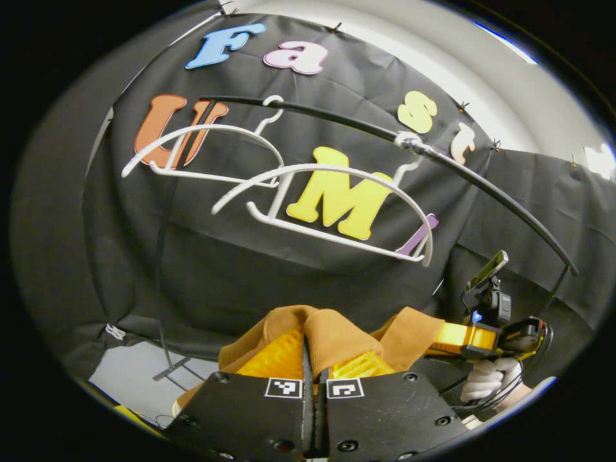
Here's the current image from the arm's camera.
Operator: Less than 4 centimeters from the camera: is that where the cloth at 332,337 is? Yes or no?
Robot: no
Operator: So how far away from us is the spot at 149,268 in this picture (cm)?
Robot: 63.8 centimeters
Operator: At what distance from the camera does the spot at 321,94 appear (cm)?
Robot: 54.0 centimeters
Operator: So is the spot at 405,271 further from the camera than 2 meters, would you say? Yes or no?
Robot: no
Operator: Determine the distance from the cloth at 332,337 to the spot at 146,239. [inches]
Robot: 30.3 inches
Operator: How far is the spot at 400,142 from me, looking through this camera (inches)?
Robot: 8.9 inches
